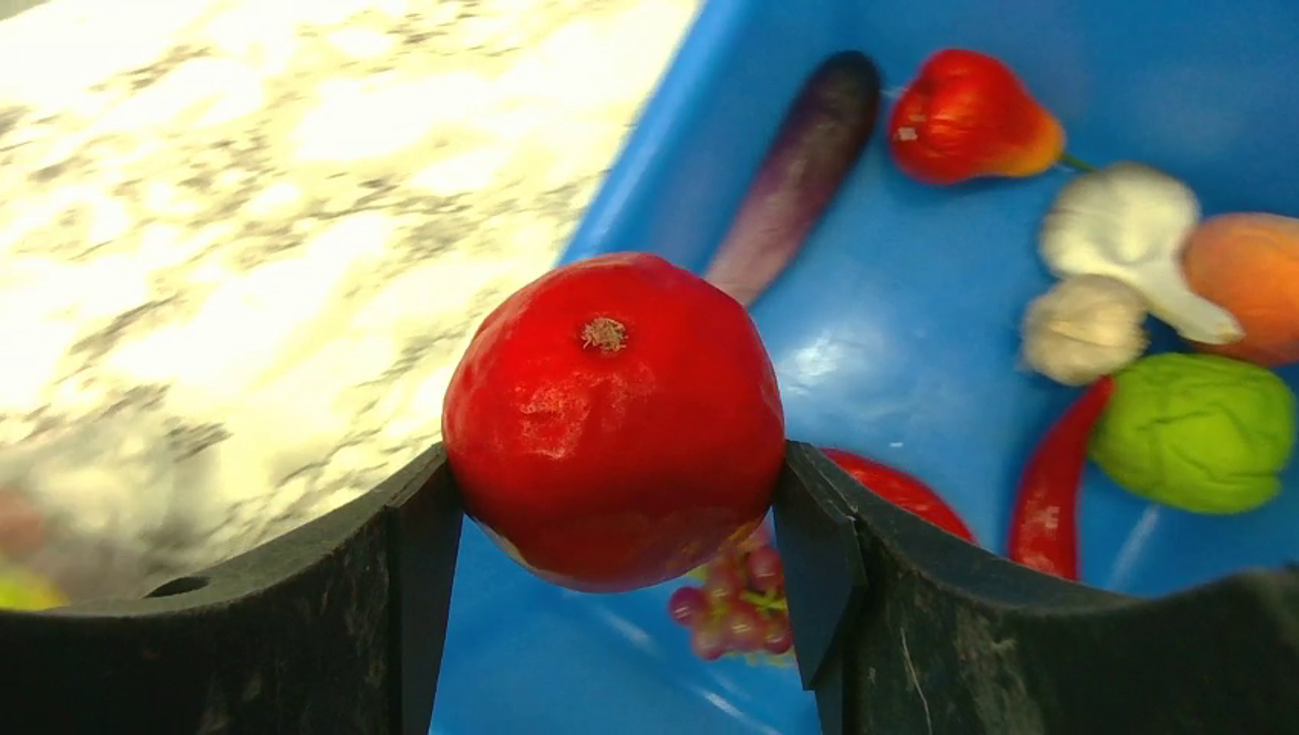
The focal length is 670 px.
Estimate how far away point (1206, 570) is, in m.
0.276
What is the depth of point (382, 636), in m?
0.092
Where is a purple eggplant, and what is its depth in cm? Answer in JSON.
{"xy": [800, 173], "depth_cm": 31.1}
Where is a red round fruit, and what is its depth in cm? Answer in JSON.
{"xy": [616, 415], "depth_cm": 11.1}
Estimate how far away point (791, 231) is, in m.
0.316
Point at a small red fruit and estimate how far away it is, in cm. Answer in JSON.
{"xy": [968, 114], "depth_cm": 28.5}
